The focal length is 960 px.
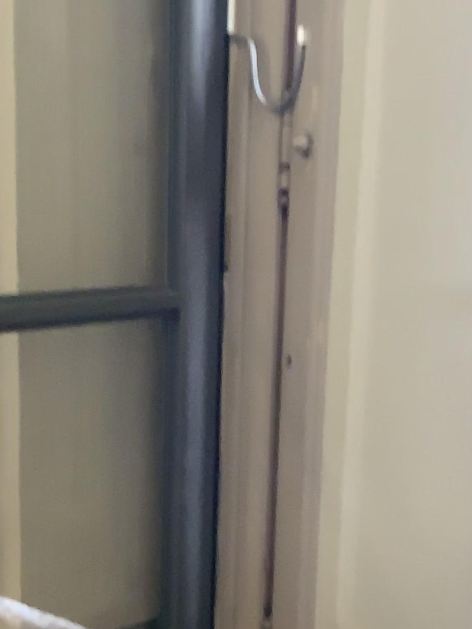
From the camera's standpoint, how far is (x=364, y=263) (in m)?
1.96

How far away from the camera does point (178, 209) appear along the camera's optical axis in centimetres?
235

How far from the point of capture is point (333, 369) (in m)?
2.04

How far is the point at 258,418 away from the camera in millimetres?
2390

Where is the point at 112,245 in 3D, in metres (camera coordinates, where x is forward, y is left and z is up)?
(2.45, 0.31, 0.18)

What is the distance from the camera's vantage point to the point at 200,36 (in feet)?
7.36

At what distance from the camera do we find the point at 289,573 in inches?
90.6

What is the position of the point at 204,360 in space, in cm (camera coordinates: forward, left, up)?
(237, 8, -11)

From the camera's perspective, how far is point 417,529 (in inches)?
71.4

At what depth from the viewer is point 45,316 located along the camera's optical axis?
211 cm

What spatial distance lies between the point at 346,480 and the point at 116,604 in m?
0.92

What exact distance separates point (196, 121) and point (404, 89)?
2.09 feet

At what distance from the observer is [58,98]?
230 centimetres

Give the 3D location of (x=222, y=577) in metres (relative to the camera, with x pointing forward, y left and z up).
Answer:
(2.55, 0.04, -0.70)
